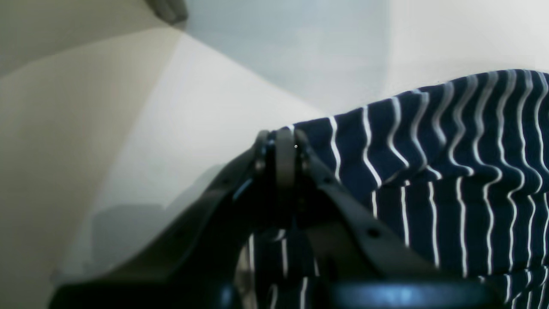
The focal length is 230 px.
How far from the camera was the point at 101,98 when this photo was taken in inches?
6.63

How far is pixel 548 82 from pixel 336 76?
178 mm

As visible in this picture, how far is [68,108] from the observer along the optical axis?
16.7cm

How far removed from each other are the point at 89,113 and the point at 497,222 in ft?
1.077

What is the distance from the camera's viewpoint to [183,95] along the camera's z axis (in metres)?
0.172

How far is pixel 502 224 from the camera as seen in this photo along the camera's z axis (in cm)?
18.8

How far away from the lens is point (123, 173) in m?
0.169

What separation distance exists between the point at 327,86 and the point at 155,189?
0.490 ft

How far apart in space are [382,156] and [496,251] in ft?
0.435

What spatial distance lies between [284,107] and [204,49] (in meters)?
0.074

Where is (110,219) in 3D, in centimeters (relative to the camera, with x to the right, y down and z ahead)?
(-12.3, 4.5, 16.8)

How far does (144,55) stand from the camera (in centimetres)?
17.1

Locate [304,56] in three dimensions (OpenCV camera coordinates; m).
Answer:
(0.020, -0.077, 0.178)

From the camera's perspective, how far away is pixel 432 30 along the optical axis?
18.5cm

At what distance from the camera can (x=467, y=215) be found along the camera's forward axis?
0.606 feet

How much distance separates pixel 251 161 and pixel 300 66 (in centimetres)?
11.1

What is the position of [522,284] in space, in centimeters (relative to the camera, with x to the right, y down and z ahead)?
(20.6, 10.8, 19.2)

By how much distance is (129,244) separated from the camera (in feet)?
0.557
